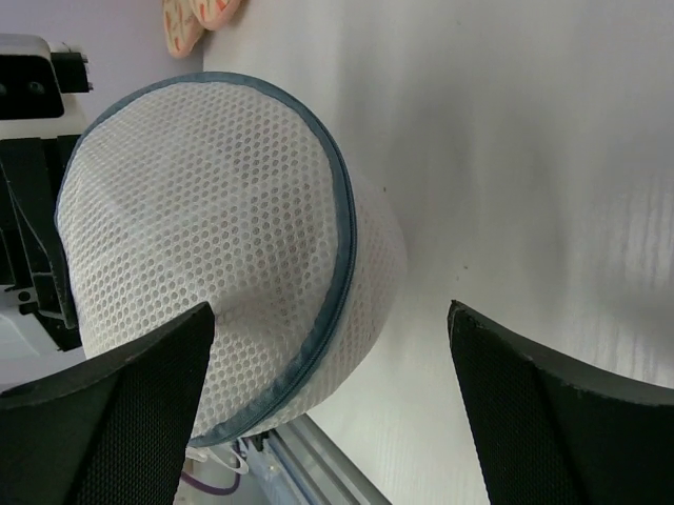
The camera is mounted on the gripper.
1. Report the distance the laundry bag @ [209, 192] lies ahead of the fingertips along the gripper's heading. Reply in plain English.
It's 4.0 cm.
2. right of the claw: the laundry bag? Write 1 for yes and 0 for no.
0
